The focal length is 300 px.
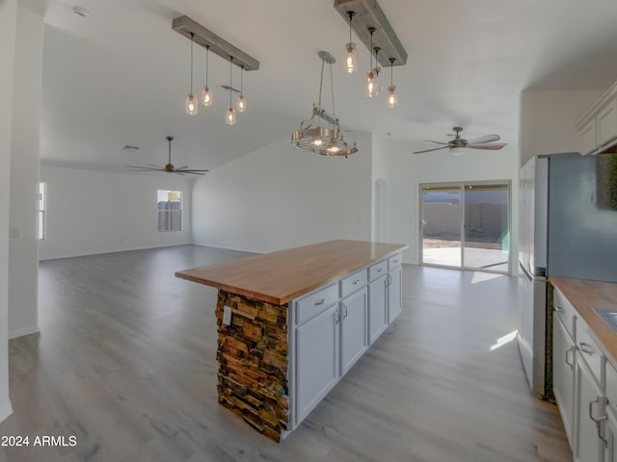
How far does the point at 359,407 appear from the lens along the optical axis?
204cm

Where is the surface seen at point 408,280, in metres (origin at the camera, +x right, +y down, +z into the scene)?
(1.89, 0.94, 5.61)

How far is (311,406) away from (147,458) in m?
0.94

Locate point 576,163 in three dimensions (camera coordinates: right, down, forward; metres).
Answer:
(1.76, -0.45, 1.95)

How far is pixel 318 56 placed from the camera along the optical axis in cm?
292

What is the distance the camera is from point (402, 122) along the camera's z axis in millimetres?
5062

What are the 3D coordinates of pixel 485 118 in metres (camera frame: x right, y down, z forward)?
(2.48, -1.58, 4.15)

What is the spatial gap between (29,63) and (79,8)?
89 cm

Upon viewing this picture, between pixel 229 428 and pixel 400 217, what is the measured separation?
628 cm

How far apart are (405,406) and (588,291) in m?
1.35

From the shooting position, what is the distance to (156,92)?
4.50 meters

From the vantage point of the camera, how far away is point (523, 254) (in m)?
2.51

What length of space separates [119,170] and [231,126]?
456 cm

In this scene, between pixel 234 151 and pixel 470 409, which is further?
pixel 234 151

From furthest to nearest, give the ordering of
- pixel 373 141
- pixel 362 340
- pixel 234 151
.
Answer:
pixel 234 151, pixel 373 141, pixel 362 340

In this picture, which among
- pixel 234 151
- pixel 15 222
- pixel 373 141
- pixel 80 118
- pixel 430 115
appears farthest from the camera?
pixel 234 151

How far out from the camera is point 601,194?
75.8 inches

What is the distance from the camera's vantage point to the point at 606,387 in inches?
44.4

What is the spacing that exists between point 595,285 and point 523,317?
79 cm

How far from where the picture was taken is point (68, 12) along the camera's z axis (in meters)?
2.71

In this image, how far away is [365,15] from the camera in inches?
80.4

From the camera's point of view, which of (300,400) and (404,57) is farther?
(404,57)
